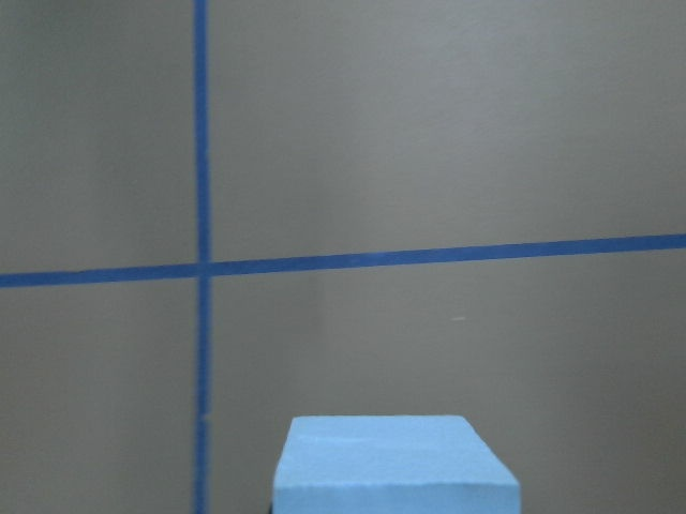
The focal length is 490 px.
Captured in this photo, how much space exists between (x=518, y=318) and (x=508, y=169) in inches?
4.16

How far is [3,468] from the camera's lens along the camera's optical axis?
1.131 ft

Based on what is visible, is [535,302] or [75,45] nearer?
[535,302]

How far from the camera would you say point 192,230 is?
357mm

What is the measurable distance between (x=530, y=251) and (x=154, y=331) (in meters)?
0.271

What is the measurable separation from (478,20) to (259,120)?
0.582 feet

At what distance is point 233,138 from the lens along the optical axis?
0.363 metres

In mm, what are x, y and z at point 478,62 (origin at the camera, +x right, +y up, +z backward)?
(99, 141, -362)

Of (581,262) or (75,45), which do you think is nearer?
(581,262)

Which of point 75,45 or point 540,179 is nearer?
point 540,179

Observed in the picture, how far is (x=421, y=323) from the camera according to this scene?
345 mm

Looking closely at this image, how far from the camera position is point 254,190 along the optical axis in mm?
359

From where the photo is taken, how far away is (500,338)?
34.2cm

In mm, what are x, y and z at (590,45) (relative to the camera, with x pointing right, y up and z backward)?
(180, 153, -360)

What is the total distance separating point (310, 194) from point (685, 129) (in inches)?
10.72

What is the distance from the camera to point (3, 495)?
13.50 inches

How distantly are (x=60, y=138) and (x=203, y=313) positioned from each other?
17.1cm

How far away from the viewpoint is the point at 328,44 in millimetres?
367

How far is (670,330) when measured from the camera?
0.338 meters

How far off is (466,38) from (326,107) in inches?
4.55

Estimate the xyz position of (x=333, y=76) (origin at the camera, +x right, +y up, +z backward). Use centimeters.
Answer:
(-0.7, 13.2, -36.5)
